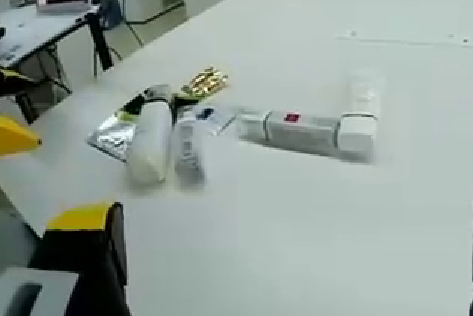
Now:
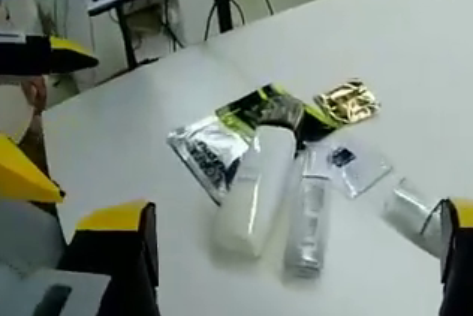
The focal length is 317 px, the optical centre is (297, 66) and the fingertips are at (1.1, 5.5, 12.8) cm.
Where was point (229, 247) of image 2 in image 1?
[143, 181]
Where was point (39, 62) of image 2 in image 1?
out of view
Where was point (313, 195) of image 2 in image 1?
[184, 129]
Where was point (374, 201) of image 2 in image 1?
[233, 131]
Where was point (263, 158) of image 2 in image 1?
[148, 119]
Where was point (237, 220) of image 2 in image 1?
[140, 156]
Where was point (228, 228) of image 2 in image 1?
[137, 164]
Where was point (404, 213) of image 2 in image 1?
[253, 129]
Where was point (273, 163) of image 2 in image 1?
[156, 120]
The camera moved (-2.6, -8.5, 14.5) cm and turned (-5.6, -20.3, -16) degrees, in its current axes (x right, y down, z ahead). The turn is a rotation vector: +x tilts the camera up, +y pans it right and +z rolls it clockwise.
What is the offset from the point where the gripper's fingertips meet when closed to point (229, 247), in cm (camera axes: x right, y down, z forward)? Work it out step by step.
In image 1: (143, 181)
Lens distortion: too large to triangulate
Depth ≈ 21.7 cm
Right of the camera ≈ -5.4 cm
Down from the camera ≈ 14.4 cm
From the fingertips = (right, down, depth) − fingertips = (-5.4, 14.4, 21.7) − (1.1, 5.5, 12.8) = (-6.5, 8.9, 8.9) cm
Would closing now pinch that exact spot? no
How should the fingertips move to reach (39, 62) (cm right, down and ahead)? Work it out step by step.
In image 1: out of view, so can't triangulate
Depth ≈ 19.4 cm
Right of the camera ≈ -20.9 cm
Down from the camera ≈ -0.3 cm
From the fingertips = (right, down, depth) − fingertips = (-20.9, -0.3, 19.4) − (1.1, 5.5, 12.8) = (-22.0, -5.8, 6.6) cm
Would closing now pinch that exact spot? no
